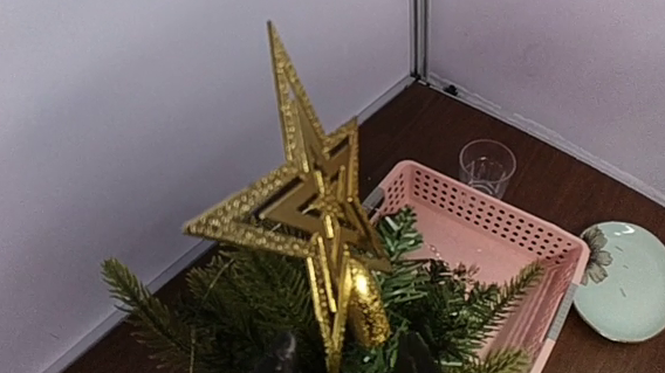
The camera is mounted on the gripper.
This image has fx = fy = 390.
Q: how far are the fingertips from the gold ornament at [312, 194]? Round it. 4 centimetres
